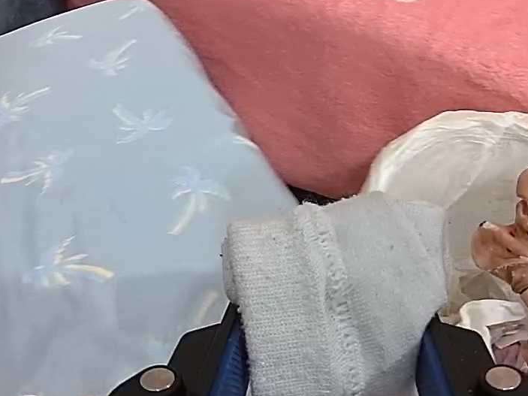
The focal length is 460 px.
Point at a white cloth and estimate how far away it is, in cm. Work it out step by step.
Location: (337, 291)
Edges: (243, 318), (436, 310)
Span in the image = √((436 - 243)² + (318 - 310)²) = 193 px
Actual span ≈ 4.2 cm
Distance from the camera = focal length × actual span / span in the image = 460 × 4.2 / 193 = 10.0 cm
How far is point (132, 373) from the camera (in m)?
0.204
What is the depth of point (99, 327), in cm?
21.6
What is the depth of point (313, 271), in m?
0.096
